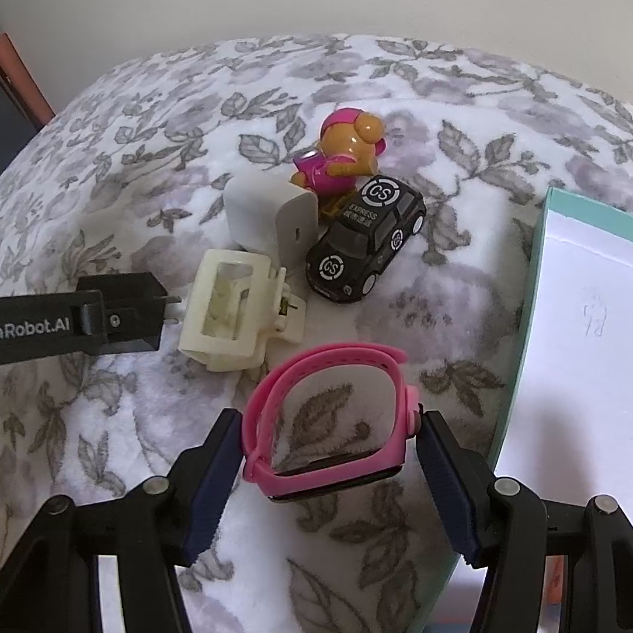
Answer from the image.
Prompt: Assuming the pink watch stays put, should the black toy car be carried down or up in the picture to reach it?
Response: down

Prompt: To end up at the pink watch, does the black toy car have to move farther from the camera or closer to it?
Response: closer

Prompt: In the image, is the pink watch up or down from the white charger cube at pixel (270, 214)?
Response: down

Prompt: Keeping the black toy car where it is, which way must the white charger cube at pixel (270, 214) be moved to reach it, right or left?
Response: right

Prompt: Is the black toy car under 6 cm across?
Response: Yes

